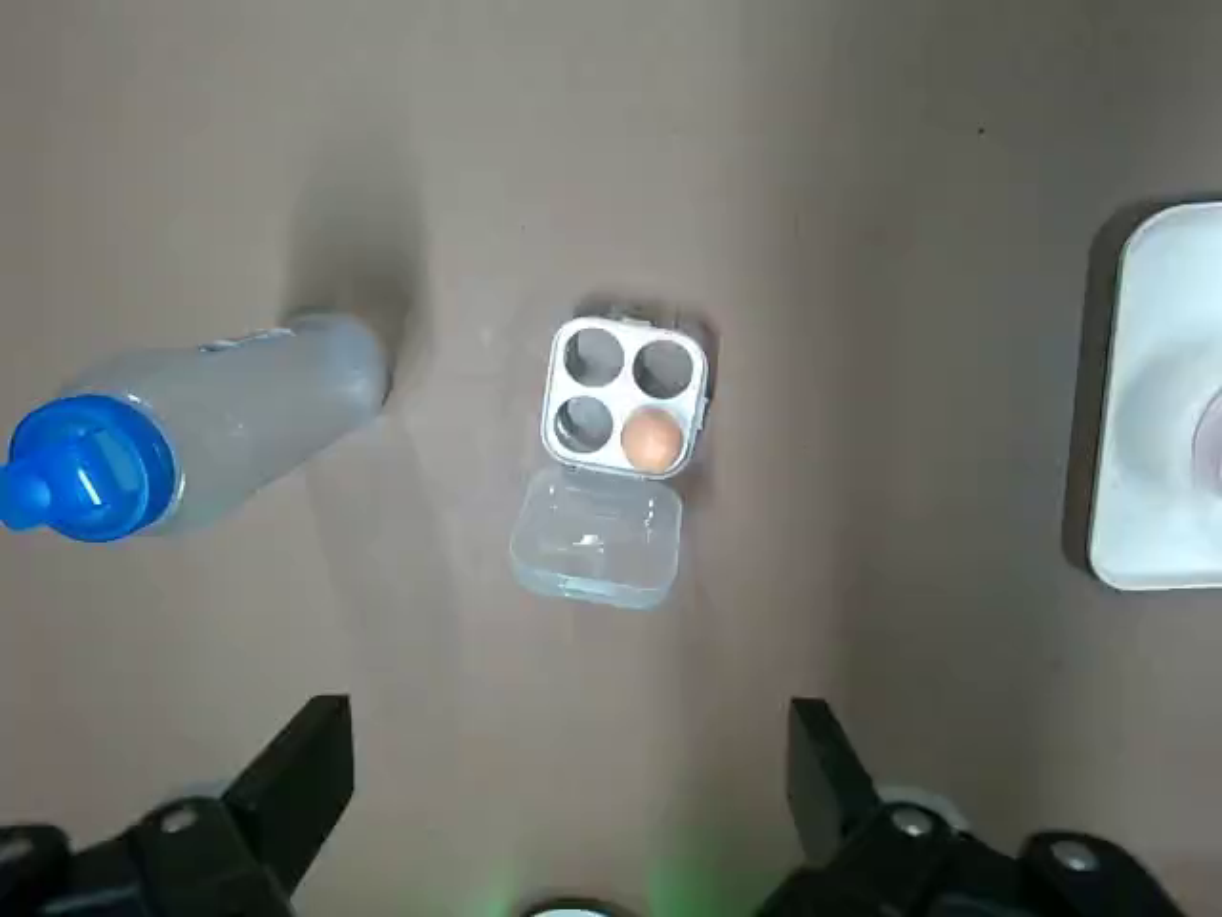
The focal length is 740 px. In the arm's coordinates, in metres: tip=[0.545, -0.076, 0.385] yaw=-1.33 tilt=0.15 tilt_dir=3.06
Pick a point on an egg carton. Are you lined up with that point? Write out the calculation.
Egg carton: pixel (627, 392)
Going straight down, the gripper lands at: (636, 403)
Error right in the picture: about -0.007 m
Error up in the picture: about 0.007 m
Picture right, in the arm's axes = (cos(yaw), sin(yaw)) = (cos(-1.33), sin(-1.33)) = (0.238, -0.971)
Picture up, in the arm's axes = (-sin(yaw), cos(yaw)) = (0.971, 0.238)
Move = error right * picture right + error up * picture up = -0.007 * (0.238, -0.971) + 0.007 * (0.971, 0.238) = (0.005, 0.008) m
Target = tip + move = (0.545, -0.076) + (0.005, 0.008) = (0.550, -0.068) m
Distance to move = sqrt(0.005^2 + 0.008^2) = 0.009 m
Lined up (within 0.02 m)? 0.009 < 0.02, so yes
